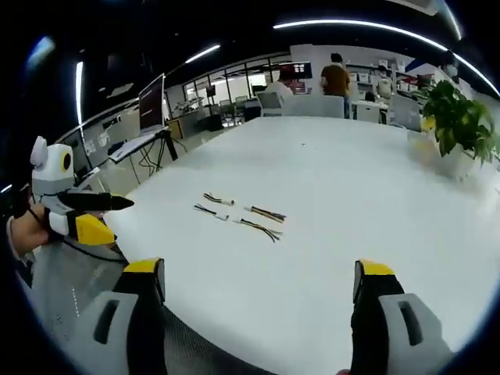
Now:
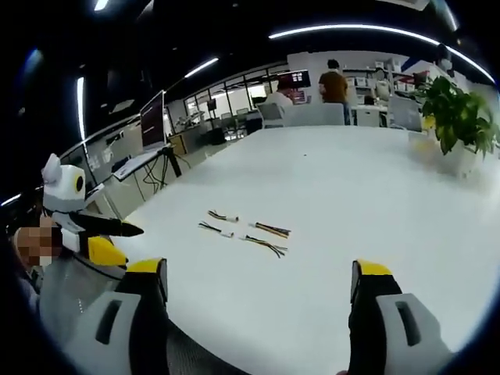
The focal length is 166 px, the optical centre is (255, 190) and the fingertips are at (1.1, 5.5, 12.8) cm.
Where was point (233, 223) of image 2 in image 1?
[229, 206]
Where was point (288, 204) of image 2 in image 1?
[285, 190]
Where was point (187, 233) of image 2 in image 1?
[182, 216]
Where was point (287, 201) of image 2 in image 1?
[283, 188]
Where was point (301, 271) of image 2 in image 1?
[297, 257]
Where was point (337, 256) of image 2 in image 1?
[333, 245]
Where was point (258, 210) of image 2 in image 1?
[256, 195]
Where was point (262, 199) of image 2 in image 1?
[258, 184]
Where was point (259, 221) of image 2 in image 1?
[254, 205]
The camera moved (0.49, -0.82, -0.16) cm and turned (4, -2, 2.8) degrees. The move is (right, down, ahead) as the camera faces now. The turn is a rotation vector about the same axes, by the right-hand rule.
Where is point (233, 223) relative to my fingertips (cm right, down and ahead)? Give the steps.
Same point in image 1: (229, 206)
Lens distortion: small
Without the rotation = (229, 206) rotated by (-4, 2, -2.8) degrees = (236, 219)
Shift in y = 219 - 223 = -4 px, too small to triangulate
Depth ≈ 33.5 cm
Right of the camera = (x - centre x) × depth / focal length = (233 - 255) × 33.5 / 166 = -4.4 cm
Down from the camera = (y - centre y) × depth / focal length = (223 - 190) × 33.5 / 166 = 6.7 cm
Offset = (right, down, depth) - fingertips = (-4.4, 6.7, 33.5) - (1.1, 5.5, 12.8) = (-5.5, 1.2, 20.7) cm
Would the fingertips close on that exact spot? no
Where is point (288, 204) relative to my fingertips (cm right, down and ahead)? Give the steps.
Same point in image 1: (285, 190)
Lens distortion: small
Without the rotation = (285, 190) rotated by (-4, 2, -2.8) degrees = (291, 200)
Shift in y = 200 - 204 = -4 px, too small to triangulate
Depth ≈ 35.0 cm
Right of the camera ≈ 7.1 cm
Down from the camera ≈ 2.9 cm
Offset = (right, down, depth) - fingertips = (7.1, 2.9, 35.0) - (1.1, 5.5, 12.8) = (6.0, -2.6, 22.2) cm
Would the fingertips close on that exact spot? no
